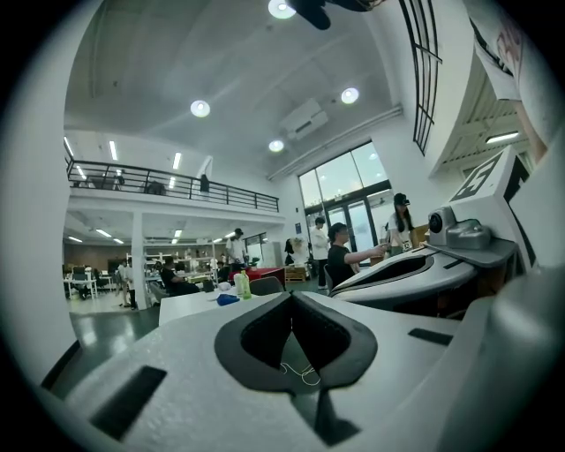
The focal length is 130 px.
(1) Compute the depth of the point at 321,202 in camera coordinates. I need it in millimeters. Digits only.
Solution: 5220
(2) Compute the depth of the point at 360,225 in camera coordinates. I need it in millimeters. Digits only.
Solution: 4271
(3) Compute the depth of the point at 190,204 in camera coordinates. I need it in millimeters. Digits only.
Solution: 3181
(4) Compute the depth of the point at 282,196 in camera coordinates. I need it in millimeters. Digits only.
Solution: 6234
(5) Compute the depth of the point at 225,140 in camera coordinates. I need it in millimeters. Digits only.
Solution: 4313
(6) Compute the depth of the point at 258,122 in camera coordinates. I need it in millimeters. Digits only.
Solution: 4001
